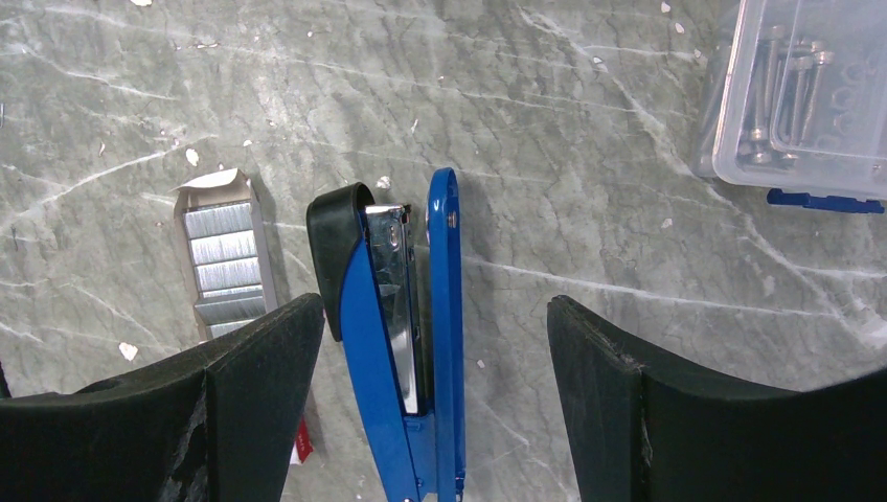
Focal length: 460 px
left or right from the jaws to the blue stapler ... Left.
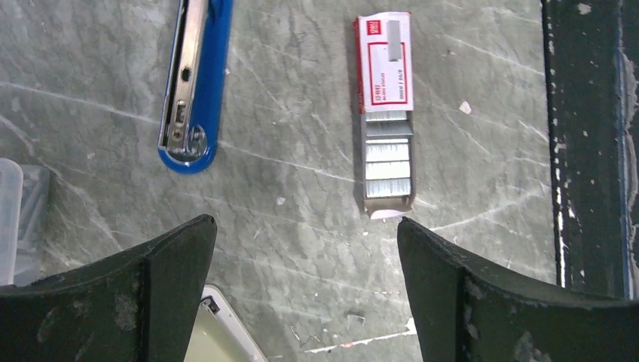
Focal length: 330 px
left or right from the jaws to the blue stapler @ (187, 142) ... Left.
